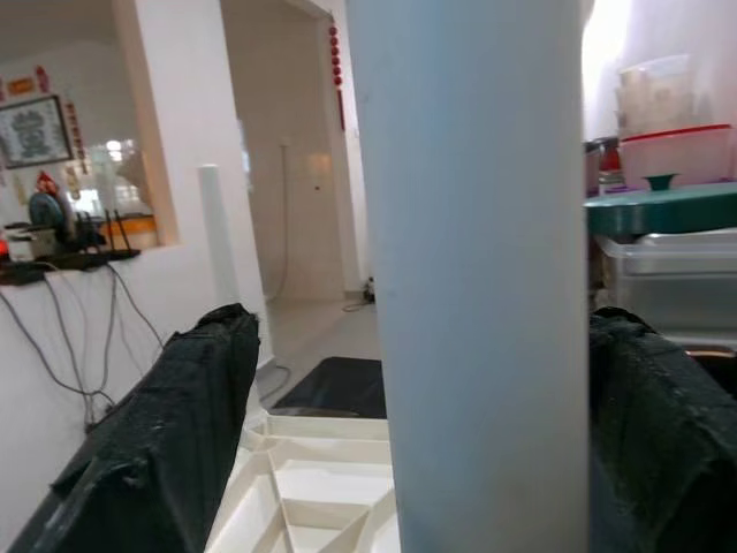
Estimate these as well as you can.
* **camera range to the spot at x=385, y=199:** 2.9 in
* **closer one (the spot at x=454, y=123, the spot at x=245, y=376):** The spot at x=454, y=123
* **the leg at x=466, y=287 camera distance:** 2.7 in
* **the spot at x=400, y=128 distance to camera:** 2.7 in
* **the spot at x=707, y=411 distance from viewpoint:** 2.5 in
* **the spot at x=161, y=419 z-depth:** 2.5 in
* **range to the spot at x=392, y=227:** 2.9 in
